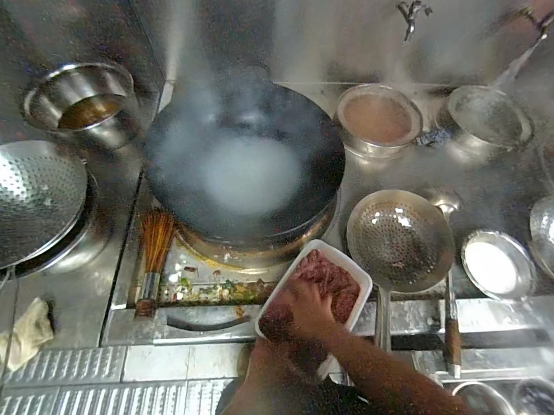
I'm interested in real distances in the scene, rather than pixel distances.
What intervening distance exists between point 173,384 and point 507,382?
47.90 inches

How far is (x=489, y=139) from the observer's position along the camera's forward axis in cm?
85.3

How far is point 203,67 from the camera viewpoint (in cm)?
97.9

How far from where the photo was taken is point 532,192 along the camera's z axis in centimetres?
71.7

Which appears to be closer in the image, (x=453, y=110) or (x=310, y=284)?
(x=310, y=284)

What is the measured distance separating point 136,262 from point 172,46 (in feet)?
2.596

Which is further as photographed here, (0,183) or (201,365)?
(201,365)

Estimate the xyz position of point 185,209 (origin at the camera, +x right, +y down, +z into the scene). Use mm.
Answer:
(-227, 4, 618)

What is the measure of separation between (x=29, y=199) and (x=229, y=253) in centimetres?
47.5

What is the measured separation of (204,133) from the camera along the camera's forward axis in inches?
25.77

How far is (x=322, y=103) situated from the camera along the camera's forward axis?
101.2cm

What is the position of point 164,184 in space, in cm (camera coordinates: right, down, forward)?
(-26.9, -5.5, 59.9)

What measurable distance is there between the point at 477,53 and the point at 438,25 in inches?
7.81

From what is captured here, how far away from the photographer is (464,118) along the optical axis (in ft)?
2.990

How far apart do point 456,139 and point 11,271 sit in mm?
1262

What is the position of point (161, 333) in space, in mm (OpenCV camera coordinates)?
(-265, 290, 573)

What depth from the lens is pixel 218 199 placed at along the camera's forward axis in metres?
0.654

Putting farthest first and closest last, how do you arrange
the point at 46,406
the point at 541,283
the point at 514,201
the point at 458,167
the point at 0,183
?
the point at 46,406
the point at 458,167
the point at 514,201
the point at 541,283
the point at 0,183

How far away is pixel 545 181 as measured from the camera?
0.863 metres

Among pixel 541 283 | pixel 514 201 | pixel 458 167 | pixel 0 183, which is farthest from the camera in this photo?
pixel 458 167

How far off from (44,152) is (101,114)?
0.319m

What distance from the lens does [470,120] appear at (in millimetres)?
913

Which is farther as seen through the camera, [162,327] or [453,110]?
[453,110]
